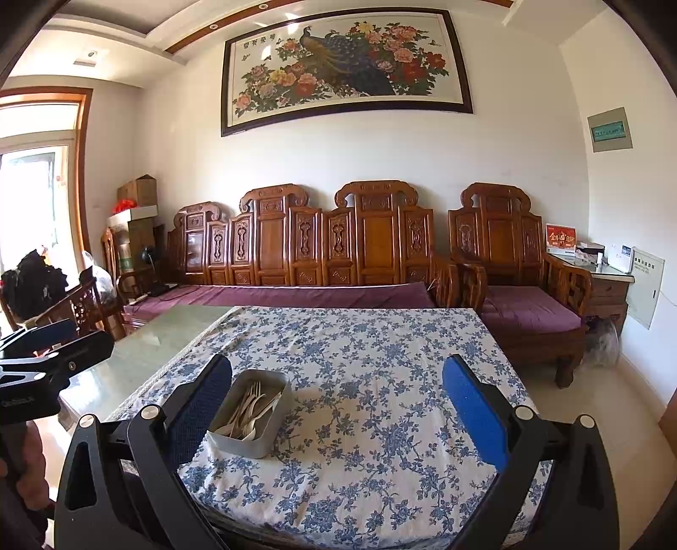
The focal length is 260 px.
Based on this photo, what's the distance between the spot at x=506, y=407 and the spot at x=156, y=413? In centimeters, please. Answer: 11.9 centimetres
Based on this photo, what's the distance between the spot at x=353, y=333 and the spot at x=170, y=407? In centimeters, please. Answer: 77.7 centimetres
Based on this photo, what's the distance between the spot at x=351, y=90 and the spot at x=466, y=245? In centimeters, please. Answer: 127.9 centimetres
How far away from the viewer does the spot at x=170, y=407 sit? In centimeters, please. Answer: 7.0 centimetres
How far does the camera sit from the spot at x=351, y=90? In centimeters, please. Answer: 139.4 centimetres
